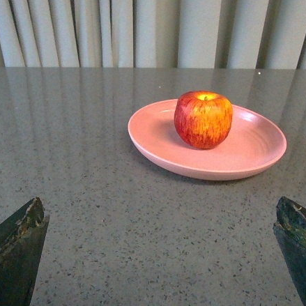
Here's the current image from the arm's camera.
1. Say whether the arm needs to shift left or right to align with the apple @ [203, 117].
right
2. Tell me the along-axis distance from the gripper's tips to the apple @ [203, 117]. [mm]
212 mm
